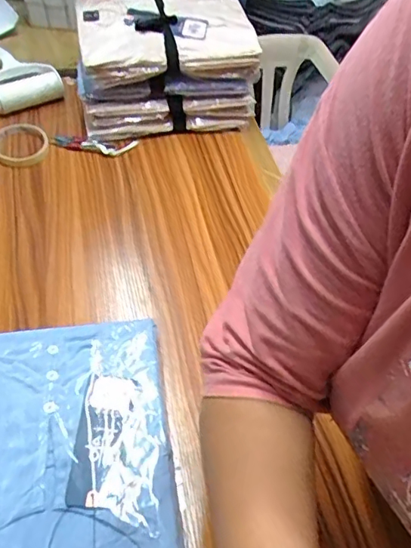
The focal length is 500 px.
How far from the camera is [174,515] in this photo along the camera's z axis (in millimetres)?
421

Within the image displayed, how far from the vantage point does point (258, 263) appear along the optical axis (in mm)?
301

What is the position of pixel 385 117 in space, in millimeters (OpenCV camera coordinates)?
(76, -66, 214)

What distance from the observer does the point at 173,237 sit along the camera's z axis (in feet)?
2.227

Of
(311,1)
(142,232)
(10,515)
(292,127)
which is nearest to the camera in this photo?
(10,515)

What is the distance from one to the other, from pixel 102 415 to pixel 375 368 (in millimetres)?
284

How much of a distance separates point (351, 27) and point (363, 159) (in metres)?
1.925

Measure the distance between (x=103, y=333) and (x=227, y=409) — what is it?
25.3cm

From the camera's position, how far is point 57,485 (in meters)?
0.426

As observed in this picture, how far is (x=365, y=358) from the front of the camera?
0.866 ft

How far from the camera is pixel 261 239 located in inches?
12.44

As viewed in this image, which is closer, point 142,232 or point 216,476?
point 216,476

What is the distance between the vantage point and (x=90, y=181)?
0.730 meters

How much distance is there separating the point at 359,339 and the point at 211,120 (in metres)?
0.605

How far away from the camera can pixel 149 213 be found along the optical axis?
709 mm

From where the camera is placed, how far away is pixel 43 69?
87.0cm

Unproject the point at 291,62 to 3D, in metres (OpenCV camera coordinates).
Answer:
(0.222, -0.548, 1.319)

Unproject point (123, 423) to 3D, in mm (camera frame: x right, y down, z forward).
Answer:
(-75, 137, 461)

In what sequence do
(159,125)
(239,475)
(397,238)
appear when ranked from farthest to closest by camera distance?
(159,125) → (239,475) → (397,238)

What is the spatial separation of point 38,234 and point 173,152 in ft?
0.853

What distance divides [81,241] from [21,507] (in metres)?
0.341

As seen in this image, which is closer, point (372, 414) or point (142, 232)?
point (372, 414)

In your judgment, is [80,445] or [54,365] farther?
[54,365]
